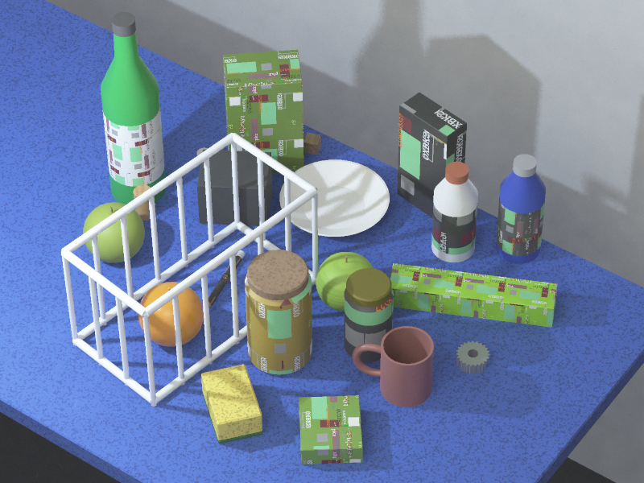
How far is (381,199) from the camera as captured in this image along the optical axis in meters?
3.038

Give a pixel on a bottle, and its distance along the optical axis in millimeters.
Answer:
[521, 212], 2909 millimeters

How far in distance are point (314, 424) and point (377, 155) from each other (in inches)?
37.65

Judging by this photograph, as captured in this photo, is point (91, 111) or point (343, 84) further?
point (343, 84)

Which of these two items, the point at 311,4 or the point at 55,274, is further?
the point at 311,4

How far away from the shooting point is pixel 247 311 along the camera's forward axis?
279.0 cm

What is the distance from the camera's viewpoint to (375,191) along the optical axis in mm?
3054

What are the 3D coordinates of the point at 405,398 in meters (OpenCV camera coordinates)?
(0.104, 0.196, 2.792)

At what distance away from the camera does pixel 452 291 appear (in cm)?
289.2

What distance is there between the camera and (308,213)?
9.972 ft

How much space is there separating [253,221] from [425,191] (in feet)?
0.773

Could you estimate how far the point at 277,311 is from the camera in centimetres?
275.1

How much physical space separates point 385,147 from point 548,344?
0.803 m

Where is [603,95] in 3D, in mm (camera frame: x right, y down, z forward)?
(406, -211, 3231)

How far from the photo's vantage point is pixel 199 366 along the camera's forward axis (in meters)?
2.838

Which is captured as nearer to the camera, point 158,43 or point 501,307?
point 501,307

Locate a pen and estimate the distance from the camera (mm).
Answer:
(224, 279), 2946 mm

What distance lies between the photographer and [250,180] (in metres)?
2.988

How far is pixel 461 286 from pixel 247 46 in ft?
2.955
